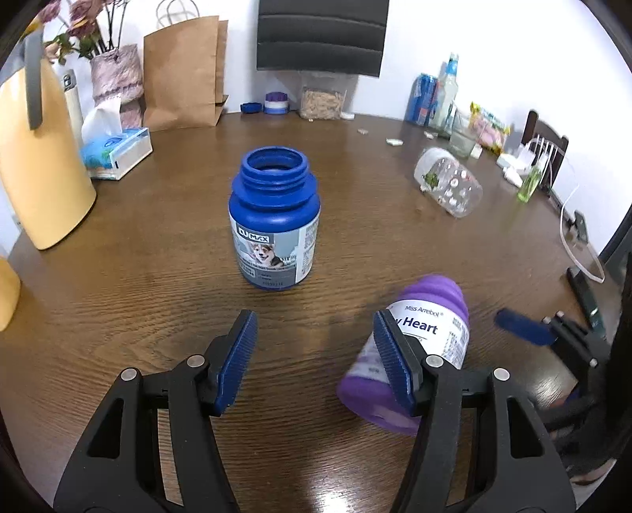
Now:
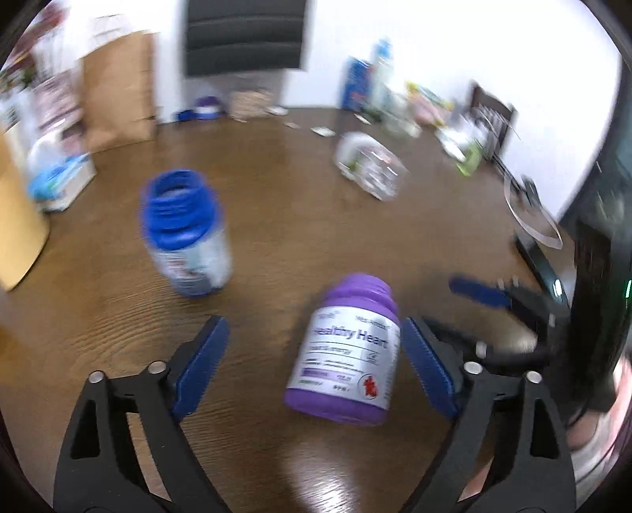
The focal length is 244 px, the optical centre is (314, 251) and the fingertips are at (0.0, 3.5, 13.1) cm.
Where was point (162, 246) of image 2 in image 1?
[248, 225]
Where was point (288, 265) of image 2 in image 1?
[359, 267]
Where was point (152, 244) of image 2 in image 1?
[237, 221]
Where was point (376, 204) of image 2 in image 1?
[448, 219]
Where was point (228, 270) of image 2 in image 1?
[309, 265]
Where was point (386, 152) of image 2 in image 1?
[462, 168]
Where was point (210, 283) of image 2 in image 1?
[295, 276]
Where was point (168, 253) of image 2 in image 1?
[253, 234]
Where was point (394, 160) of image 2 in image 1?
[470, 177]
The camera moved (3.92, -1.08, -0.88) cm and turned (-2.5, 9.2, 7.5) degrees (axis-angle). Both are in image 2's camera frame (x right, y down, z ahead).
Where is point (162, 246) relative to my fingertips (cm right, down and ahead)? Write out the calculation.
Same point in image 1: (248, 225)
Lens distortion: too large to triangulate
Depth ~ 14.2 cm
Right of the camera ~ -10.3 cm
Down from the camera ~ -0.3 cm
Offset = (right, down, depth) - fingertips = (-10.3, -0.3, 14.2) - (0.0, 3.5, 13.1) = (-10.3, -3.8, 1.1) cm
Would closing now pinch that exact spot? no
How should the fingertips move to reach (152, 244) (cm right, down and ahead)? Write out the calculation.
Same point in image 1: (237, 221)
Lens distortion: too large to triangulate
Depth ~ 14.3 cm
Right of the camera ~ -11.4 cm
Down from the camera ~ -0.5 cm
Offset = (right, down, depth) - fingertips = (-11.4, -0.5, 14.3) - (0.0, 3.5, 13.1) = (-11.4, -4.0, 1.2) cm
Would closing now pinch that exact spot? no
